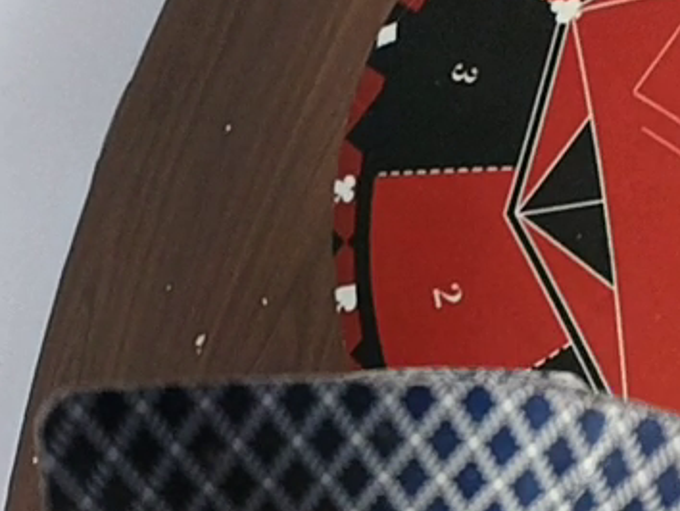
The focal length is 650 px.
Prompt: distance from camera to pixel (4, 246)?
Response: 46.0 cm.

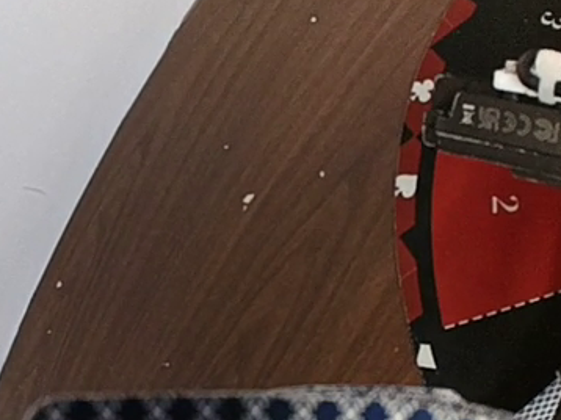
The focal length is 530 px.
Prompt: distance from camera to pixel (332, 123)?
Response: 32.9 cm.

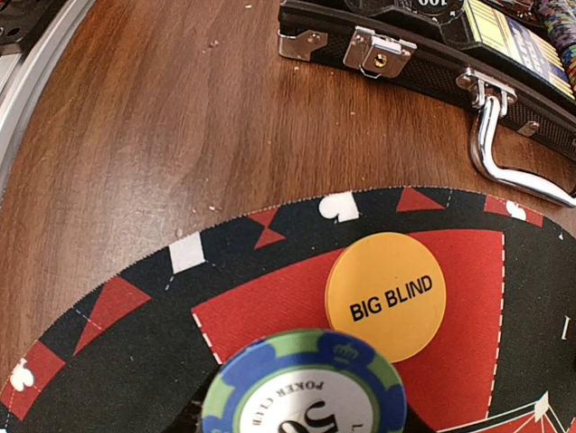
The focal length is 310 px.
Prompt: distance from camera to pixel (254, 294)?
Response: 10.3 cm.

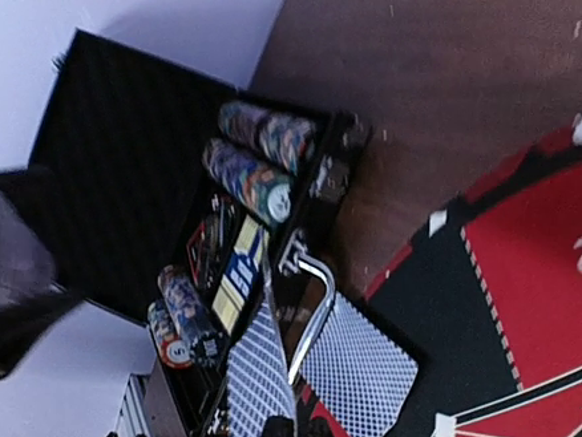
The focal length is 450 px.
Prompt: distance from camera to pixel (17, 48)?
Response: 45.2 cm.

